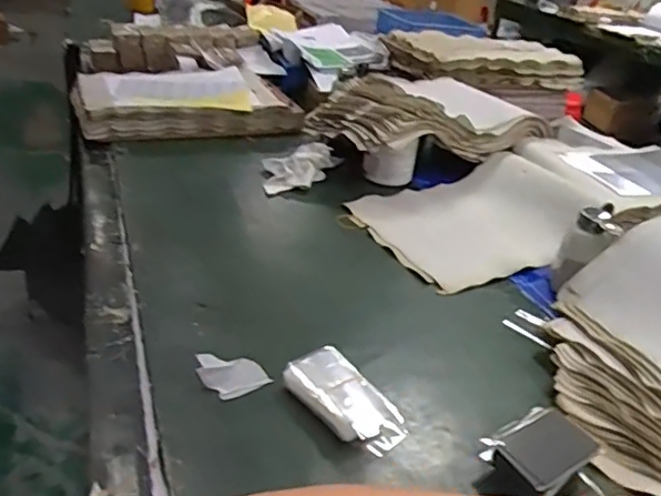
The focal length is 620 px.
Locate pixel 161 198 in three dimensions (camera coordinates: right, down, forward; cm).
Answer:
(-28.2, -8.3, 102.9)

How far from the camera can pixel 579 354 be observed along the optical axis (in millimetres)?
724

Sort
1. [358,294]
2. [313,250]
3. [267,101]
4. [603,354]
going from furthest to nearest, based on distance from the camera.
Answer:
1. [267,101]
2. [313,250]
3. [358,294]
4. [603,354]

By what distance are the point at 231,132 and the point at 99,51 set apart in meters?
0.543

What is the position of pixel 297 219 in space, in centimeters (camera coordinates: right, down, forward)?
(-5.4, -4.8, 102.1)

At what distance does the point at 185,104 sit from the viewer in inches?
49.92

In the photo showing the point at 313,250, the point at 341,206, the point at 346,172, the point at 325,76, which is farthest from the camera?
the point at 325,76

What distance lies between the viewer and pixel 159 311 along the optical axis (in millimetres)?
762

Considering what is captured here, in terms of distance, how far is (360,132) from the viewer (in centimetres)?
110.9

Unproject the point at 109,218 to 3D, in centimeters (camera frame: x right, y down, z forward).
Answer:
(-35.0, -4.7, 97.6)

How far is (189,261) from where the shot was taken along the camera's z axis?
0.870m

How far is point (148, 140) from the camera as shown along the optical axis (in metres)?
1.213

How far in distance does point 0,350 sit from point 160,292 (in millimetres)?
1287

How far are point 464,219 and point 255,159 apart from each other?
41.8 cm

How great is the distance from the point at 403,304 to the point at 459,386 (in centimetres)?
17.0

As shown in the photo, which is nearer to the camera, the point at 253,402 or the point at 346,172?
the point at 253,402

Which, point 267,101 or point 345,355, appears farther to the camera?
point 267,101

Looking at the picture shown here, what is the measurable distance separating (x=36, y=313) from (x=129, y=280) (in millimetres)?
1252

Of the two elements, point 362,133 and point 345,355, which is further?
point 362,133

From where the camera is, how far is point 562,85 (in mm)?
1636

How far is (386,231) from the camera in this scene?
3.411 feet

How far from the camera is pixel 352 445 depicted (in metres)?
0.611

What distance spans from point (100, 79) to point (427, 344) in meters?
0.973
